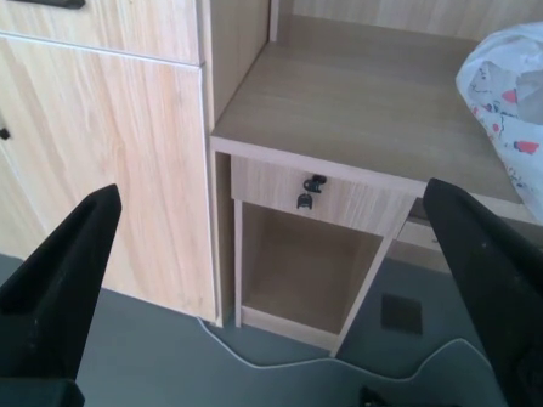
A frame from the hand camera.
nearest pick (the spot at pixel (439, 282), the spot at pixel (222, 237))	spot at pixel (222, 237)
